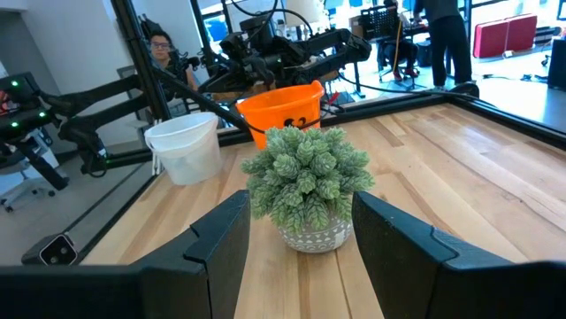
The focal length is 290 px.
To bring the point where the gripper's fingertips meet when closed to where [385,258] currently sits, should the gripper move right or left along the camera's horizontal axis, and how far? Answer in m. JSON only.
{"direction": "right", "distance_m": 0.020}

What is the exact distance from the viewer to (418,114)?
66.6cm

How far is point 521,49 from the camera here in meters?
4.159

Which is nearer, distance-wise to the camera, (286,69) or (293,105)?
(293,105)

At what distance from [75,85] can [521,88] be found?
540.5 cm

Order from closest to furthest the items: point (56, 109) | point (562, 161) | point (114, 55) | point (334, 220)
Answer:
point (334, 220)
point (562, 161)
point (56, 109)
point (114, 55)

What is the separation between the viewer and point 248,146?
0.748 metres

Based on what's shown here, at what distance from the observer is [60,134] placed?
79.7 cm

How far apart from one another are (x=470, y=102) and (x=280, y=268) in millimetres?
609

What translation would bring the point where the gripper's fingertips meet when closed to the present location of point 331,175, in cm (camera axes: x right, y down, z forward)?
(4.0, -0.2, 17.8)

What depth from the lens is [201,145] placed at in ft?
1.888

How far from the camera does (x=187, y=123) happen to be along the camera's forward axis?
664 millimetres

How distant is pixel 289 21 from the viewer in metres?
0.700

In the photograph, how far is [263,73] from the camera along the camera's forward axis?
22.91 inches

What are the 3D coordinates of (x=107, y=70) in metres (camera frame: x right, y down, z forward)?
(-2.314, -1.169, 3.801)

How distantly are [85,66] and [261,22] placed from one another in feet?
13.805

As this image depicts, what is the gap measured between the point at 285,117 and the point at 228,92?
20.2cm

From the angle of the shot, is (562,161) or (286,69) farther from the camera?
(286,69)

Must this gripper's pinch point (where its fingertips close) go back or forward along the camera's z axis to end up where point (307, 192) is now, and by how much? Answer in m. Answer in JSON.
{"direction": "forward", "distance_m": 0.164}

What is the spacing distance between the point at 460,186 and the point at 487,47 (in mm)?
5059

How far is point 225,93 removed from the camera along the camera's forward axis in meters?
0.645

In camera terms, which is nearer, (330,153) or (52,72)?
(330,153)

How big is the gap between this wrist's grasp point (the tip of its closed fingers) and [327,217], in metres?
0.187

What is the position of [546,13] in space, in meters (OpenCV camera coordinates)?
(3.828, -2.075, 4.105)

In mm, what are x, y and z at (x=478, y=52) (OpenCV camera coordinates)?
(2954, -1574, 4247)

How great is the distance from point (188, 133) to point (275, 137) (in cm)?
29.9

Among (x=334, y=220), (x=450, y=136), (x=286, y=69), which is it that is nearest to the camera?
(x=334, y=220)
